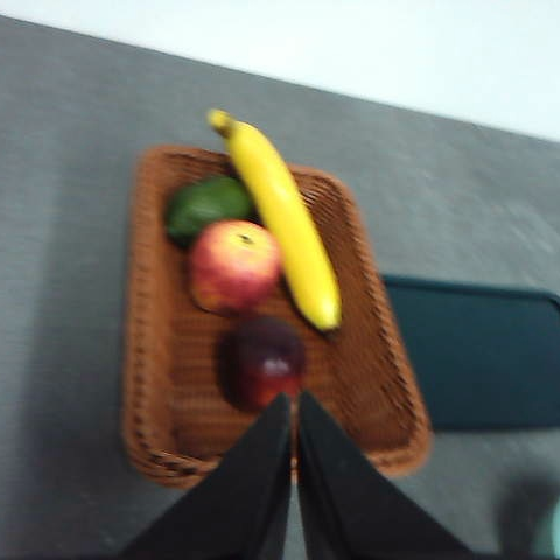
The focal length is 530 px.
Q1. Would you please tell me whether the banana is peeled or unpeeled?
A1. It is unpeeled.

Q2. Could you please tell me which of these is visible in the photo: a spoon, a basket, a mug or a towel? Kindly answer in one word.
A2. Basket

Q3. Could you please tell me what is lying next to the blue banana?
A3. The banana is actually yellow, and a red and yellow round fruit is lying next to it.

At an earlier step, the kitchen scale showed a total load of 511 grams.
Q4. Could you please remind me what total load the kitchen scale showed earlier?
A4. The kitchen scale showed a total load of 511 grams.

Q5. How broad is the object at (232, 265)?
A5. About 2.7 inches

